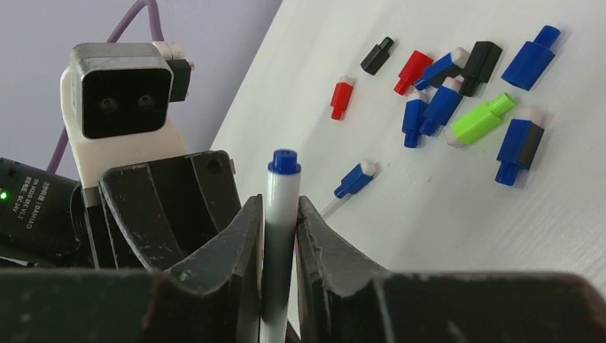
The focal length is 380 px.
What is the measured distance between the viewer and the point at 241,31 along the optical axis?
65.9cm

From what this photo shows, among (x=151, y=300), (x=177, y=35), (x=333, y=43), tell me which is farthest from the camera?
(x=177, y=35)

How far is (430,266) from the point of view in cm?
23.5

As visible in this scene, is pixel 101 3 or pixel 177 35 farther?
pixel 177 35

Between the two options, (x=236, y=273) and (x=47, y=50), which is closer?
(x=236, y=273)

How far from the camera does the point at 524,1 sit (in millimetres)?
235

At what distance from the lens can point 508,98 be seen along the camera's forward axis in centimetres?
21.4

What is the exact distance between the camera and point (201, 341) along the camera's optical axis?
0.051 m

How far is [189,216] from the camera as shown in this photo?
178 millimetres

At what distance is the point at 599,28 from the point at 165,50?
21.8cm

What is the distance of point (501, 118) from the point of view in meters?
0.221

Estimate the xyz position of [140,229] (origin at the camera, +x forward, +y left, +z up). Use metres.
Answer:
(0.161, 0.070, -0.025)

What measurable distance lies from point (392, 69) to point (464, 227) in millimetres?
155

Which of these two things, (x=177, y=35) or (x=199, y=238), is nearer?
(x=199, y=238)

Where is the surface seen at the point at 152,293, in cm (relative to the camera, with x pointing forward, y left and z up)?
(3.3, 1.3, -1.1)

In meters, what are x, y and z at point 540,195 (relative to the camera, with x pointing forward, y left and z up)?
(0.194, -0.116, -0.012)

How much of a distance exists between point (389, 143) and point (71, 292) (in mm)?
282

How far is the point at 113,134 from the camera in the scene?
0.615ft

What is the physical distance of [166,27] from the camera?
618 mm

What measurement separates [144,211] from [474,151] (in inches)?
7.36

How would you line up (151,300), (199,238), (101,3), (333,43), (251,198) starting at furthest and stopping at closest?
1. (101,3)
2. (333,43)
3. (199,238)
4. (251,198)
5. (151,300)

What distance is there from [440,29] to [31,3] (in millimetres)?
587

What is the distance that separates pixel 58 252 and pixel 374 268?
0.217 meters
